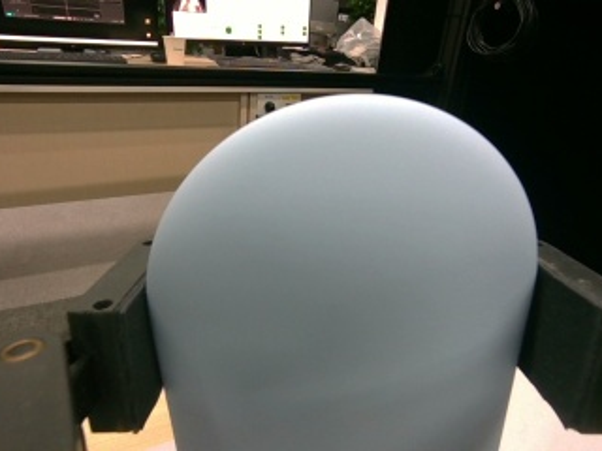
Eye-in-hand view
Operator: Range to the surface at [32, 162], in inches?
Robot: 51.2 inches
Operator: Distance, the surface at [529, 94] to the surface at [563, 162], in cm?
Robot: 20.0 centimeters
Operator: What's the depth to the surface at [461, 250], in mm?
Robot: 70 millimeters
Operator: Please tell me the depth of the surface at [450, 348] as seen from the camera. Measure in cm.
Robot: 7.0 centimeters
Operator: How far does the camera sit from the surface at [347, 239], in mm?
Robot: 67 millimeters
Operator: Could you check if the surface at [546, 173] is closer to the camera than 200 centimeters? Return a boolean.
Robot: true
